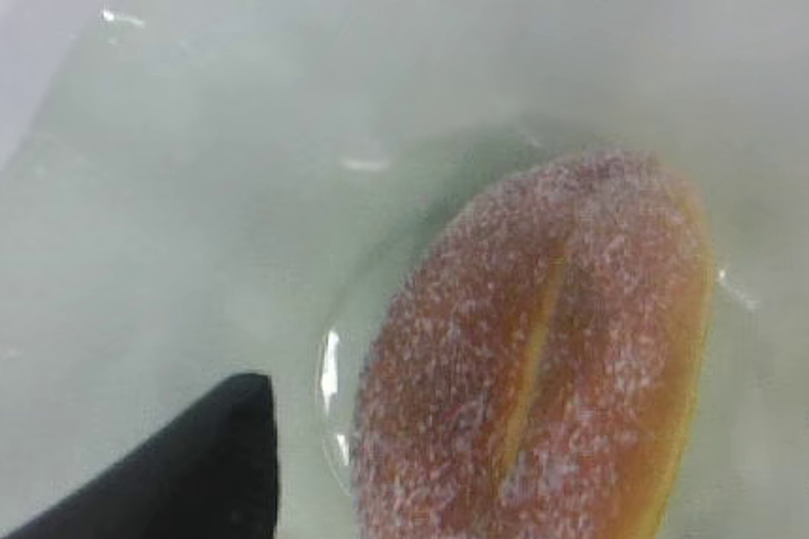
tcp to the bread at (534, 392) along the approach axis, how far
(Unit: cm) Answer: 3.5
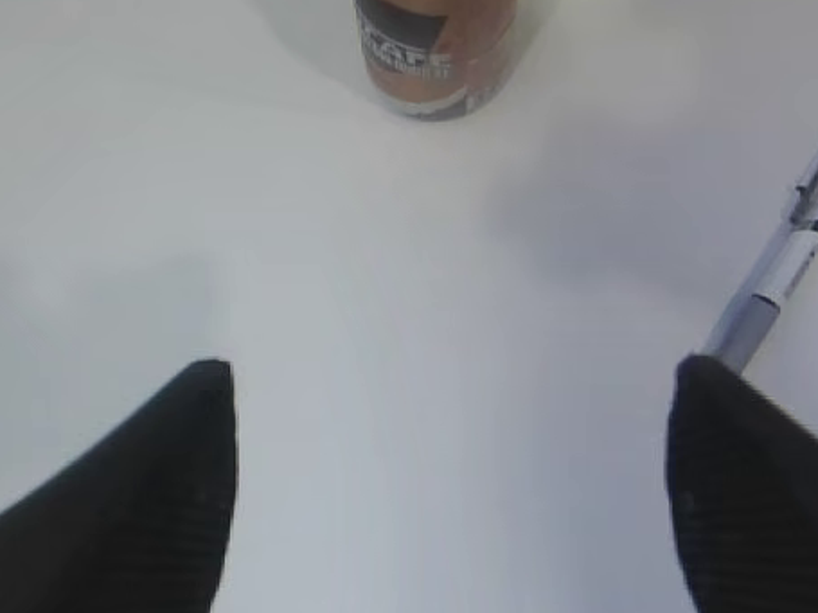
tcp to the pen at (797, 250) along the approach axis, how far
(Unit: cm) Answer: 20.1
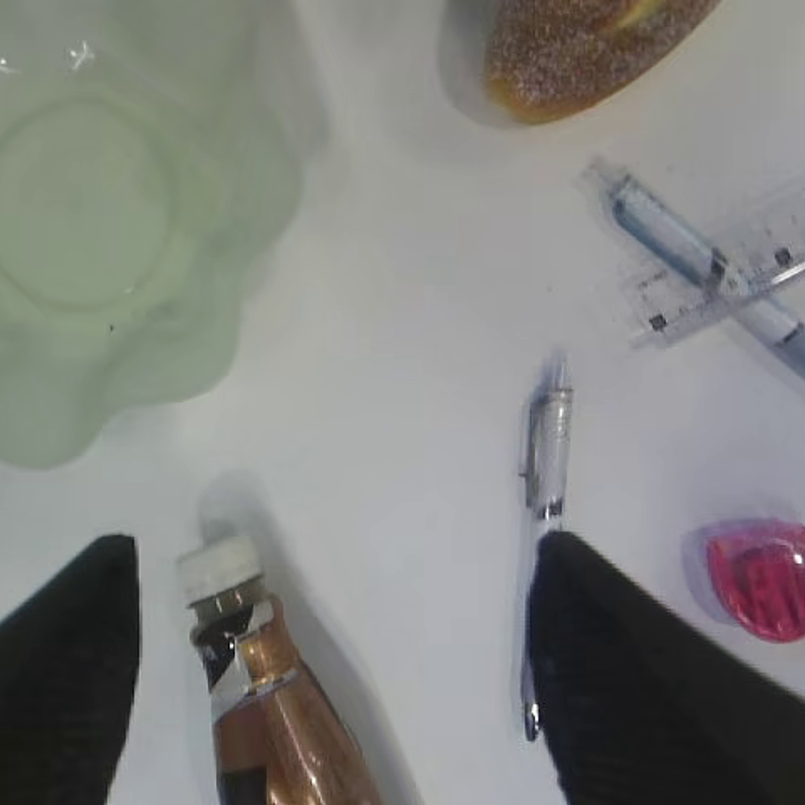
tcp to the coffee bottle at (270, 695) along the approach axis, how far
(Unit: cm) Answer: 14.5
